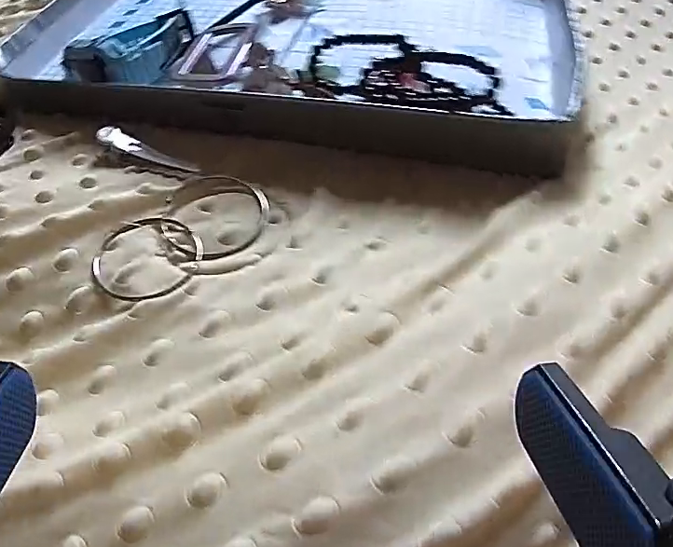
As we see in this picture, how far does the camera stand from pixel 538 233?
20.7 cm

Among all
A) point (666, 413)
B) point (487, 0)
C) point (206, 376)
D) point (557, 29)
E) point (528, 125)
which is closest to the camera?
point (666, 413)

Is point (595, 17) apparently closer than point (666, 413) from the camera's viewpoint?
No

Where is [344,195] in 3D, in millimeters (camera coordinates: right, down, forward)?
(3, -33, 243)

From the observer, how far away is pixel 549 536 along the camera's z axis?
0.448ft

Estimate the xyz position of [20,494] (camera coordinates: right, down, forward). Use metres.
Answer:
(-0.093, 0.070, 0.146)

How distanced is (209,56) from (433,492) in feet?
0.80

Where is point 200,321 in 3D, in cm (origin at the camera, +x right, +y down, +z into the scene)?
(-4.7, 1.7, 19.9)

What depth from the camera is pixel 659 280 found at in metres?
0.18

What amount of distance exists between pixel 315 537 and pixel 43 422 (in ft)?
0.33

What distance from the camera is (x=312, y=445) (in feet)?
0.50

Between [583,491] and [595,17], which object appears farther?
[595,17]

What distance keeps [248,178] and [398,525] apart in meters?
0.17

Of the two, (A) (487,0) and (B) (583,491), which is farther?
(A) (487,0)

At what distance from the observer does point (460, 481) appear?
0.14 meters

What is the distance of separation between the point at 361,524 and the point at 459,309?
0.08 meters

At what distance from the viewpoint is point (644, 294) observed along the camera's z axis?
17.8 centimetres

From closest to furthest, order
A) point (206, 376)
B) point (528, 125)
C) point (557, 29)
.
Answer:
1. point (206, 376)
2. point (528, 125)
3. point (557, 29)

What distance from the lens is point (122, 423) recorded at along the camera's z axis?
17.0 centimetres

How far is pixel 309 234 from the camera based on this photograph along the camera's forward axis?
22.7cm

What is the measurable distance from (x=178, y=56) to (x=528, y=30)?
0.22 metres

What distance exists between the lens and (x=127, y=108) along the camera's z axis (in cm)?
27.6

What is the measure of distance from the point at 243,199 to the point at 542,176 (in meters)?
0.13
